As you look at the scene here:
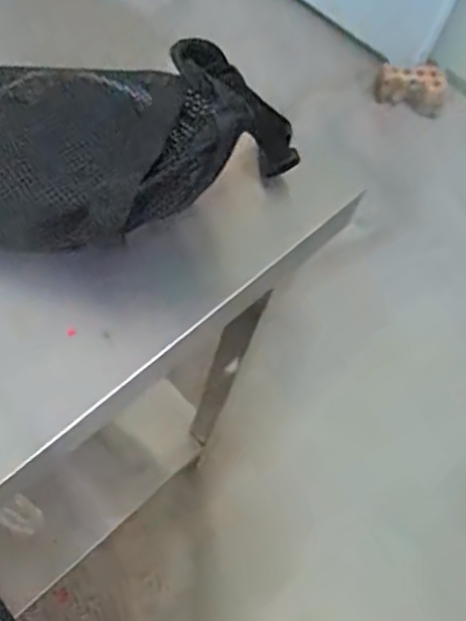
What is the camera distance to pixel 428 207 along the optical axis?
1424mm

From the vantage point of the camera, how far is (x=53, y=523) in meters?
0.899

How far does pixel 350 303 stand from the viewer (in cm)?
150.0

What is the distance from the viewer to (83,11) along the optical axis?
0.757 metres

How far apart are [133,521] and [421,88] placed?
52.79 inches

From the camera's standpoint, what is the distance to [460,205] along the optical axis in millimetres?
1398

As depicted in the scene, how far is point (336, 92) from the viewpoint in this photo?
1611 millimetres

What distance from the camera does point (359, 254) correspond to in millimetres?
1504

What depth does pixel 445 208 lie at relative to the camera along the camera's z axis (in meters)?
1.409

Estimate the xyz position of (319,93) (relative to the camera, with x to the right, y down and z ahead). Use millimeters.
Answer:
(199, -523, 1599)

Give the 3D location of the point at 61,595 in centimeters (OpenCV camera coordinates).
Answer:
(-30.0, 50.2, 97.2)

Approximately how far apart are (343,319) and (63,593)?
89.4 cm

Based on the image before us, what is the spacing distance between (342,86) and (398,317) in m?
0.596

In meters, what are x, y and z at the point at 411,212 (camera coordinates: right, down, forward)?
(0.384, -0.205, 1.445)

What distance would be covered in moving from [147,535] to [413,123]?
1.225 metres

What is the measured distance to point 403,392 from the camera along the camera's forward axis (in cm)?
143.0
